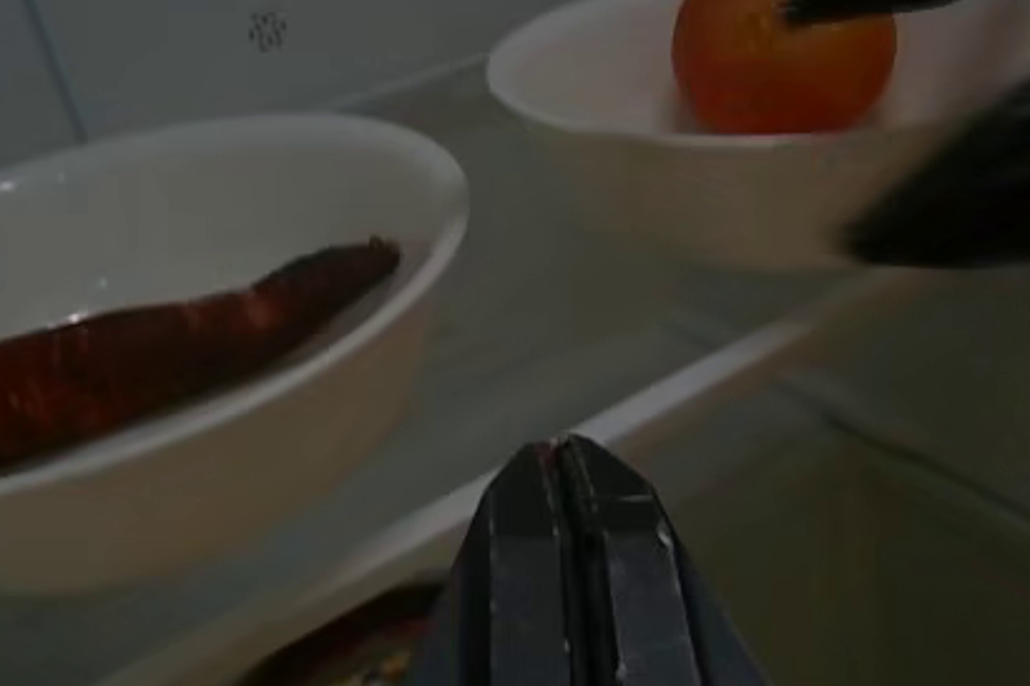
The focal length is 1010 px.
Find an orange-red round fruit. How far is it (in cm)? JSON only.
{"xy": [754, 74], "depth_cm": 29.2}
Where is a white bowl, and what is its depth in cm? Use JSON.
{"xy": [179, 212], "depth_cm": 27.7}
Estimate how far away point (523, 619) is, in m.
0.08
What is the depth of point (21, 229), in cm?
26.7
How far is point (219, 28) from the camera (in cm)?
41.6
